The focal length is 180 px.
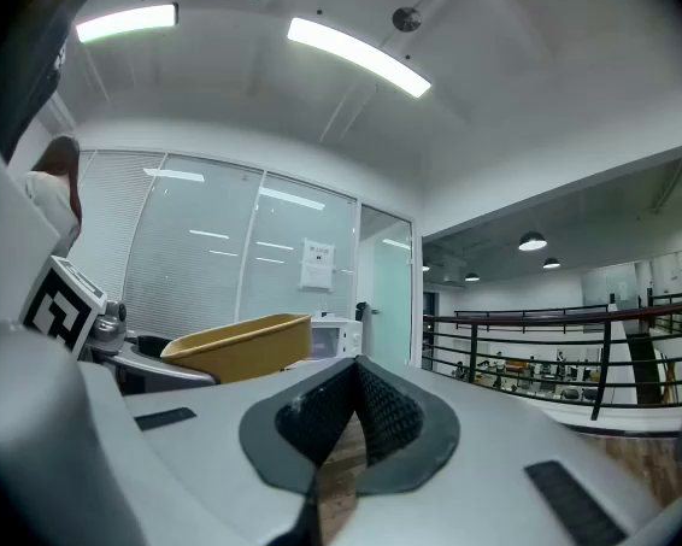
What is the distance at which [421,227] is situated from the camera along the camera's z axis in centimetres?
248.8

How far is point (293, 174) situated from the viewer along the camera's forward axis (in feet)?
5.838

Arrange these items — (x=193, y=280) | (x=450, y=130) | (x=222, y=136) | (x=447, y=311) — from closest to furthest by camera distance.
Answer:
(x=193, y=280)
(x=222, y=136)
(x=450, y=130)
(x=447, y=311)

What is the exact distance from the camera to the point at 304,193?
1829 millimetres

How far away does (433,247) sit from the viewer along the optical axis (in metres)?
4.672

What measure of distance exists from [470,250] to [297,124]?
213.44 inches

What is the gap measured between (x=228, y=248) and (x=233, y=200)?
0.466m

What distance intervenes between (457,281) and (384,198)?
4258mm

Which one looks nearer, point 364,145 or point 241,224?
point 241,224

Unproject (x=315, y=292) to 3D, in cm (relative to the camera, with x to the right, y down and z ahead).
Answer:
(-25.2, 18.7, 176.0)

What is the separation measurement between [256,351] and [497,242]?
592.9cm

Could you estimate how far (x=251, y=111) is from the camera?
163.2 centimetres

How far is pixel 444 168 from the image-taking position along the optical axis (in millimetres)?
2164

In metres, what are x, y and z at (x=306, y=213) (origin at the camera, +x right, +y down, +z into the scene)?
(-0.358, -0.604, 1.815)

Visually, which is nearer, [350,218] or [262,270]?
[262,270]

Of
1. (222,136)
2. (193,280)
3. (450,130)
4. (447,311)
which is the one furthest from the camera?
(447,311)

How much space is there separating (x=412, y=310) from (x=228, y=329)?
2306 mm

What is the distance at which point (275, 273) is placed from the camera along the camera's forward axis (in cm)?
162.8

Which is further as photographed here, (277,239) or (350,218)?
(350,218)

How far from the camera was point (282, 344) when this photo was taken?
7.10 inches

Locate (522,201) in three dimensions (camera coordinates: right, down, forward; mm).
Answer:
(1757, -694, 1215)

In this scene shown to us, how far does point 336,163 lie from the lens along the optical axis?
204.3 cm

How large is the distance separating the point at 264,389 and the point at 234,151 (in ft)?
7.419
